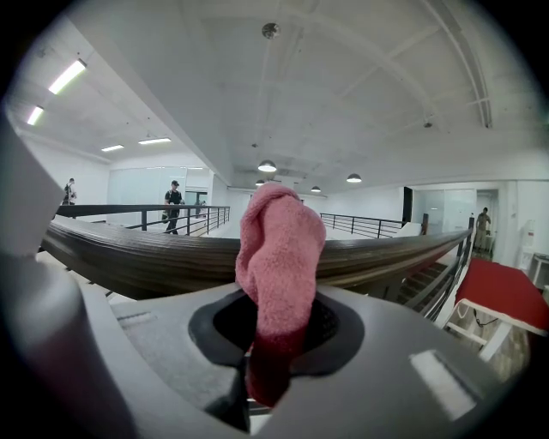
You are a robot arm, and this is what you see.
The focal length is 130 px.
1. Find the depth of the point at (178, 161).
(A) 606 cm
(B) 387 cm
B
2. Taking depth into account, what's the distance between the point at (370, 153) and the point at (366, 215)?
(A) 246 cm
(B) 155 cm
A
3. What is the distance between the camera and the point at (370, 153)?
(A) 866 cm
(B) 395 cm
B
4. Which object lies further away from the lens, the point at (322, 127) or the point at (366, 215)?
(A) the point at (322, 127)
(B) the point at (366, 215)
B
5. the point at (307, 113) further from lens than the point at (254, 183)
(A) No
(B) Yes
A
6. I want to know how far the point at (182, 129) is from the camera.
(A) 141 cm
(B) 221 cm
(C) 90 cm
A
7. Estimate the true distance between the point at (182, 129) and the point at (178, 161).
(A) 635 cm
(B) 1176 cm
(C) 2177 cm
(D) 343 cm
D
